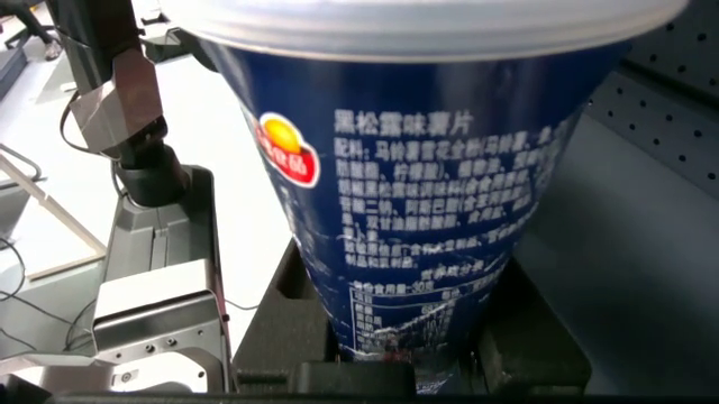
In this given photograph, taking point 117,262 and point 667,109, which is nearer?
point 667,109

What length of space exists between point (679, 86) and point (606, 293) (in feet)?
0.60

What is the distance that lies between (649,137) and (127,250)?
59.6 centimetres

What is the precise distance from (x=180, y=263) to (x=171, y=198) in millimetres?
112

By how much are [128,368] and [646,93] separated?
565 mm

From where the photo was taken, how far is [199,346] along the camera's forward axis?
17.01 inches

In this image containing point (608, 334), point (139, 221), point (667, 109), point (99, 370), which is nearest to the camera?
point (608, 334)

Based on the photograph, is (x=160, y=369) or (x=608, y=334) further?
(x=160, y=369)

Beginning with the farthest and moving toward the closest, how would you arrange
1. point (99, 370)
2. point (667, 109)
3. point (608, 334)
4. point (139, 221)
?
point (139, 221) > point (99, 370) > point (667, 109) > point (608, 334)

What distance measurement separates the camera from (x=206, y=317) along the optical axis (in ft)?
1.48

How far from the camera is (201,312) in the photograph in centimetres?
44.9

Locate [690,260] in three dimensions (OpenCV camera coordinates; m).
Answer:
(0.216, 0.039, 0.242)

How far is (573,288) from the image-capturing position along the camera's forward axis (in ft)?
0.78

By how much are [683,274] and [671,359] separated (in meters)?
0.06

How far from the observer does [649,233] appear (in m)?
0.26

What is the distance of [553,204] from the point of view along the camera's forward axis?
0.29 m

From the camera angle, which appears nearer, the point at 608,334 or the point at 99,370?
the point at 608,334

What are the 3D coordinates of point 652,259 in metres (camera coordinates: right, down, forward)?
(0.194, 0.039, 0.245)

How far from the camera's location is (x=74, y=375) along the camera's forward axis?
371 mm

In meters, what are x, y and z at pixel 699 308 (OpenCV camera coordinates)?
(0.203, 0.064, 0.222)

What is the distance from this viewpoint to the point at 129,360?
1.341 ft

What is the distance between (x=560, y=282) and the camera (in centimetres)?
24.4

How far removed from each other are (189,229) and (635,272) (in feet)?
1.65
